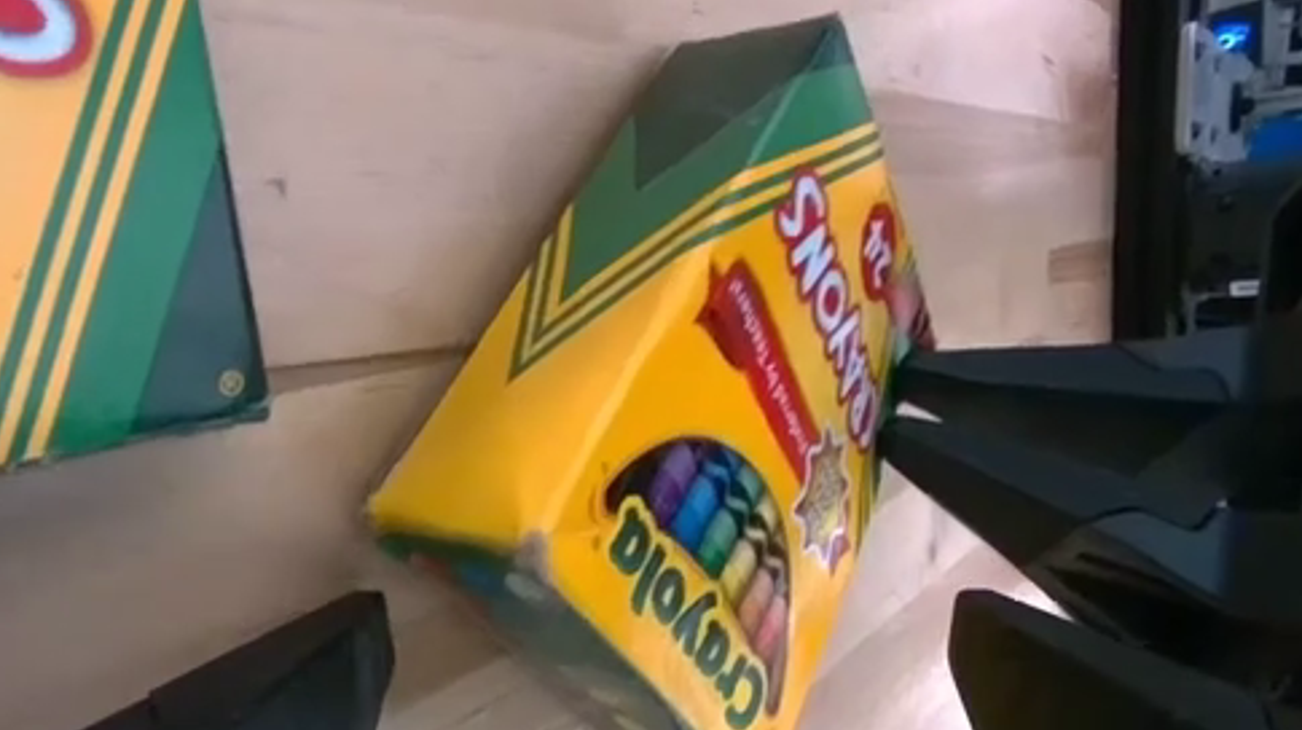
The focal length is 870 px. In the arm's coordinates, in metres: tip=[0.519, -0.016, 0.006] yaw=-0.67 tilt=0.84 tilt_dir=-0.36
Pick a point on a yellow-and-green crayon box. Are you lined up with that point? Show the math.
Yellow-and-green crayon box: pixel (693, 489)
Spot straight below the gripper: (673, 621)
Error right in the image ≈ 0.003 m
Error up in the image ≈ 0.017 m
Image right, in the arm's axes = (cos(yaw), sin(yaw)) = (cos(-0.67), sin(-0.67)) = (0.784, -0.621)
Image up, in the arm's axes = (-sin(yaw), cos(yaw)) = (0.621, 0.784)
Move = error right * image right + error up * image up = 0.003 * (0.784, -0.621) + 0.017 * (0.621, 0.784) = (0.013, 0.011) m
New position = tip + move = (0.519, -0.016) + (0.013, 0.011) = (0.532, -0.005) m
Distance to move = sqrt(0.013^2 + 0.011^2) = 0.017 m
Lined up (within 0.02 m)? 0.017 < 0.02, so yes
